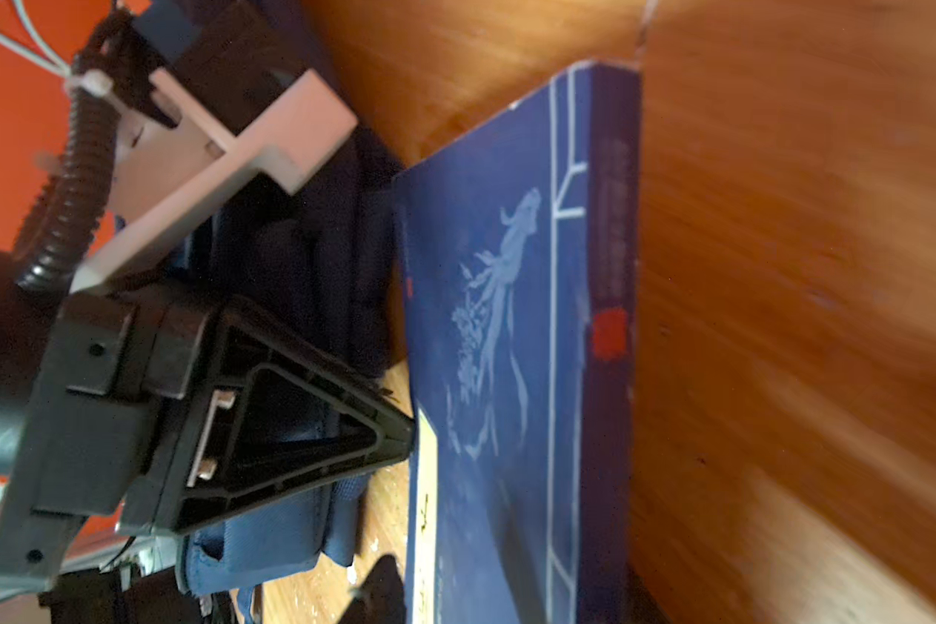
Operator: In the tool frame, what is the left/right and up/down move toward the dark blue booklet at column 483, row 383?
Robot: 0.2cm to the left, then 2.7cm up
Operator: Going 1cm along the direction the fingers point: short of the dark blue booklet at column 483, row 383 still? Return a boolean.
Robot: True
